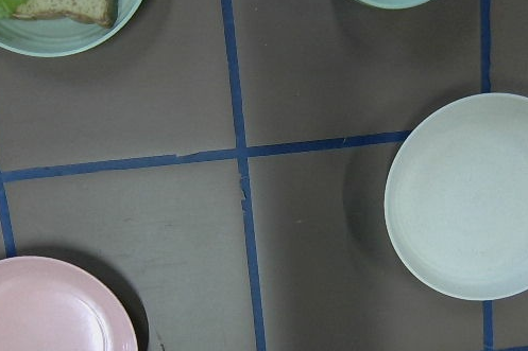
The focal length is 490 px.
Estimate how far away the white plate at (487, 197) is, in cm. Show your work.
True span ~ 20.4 cm
Edge pixels: (488, 93), (488, 300)
Span in pixels = 300 - 93 = 207 px
Distance from the camera = focal length * true span / span in pixels = 490 * 20.4 / 207 = 48.3 cm
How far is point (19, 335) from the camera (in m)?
0.519
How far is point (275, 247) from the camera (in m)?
0.507
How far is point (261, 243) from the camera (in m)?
0.506
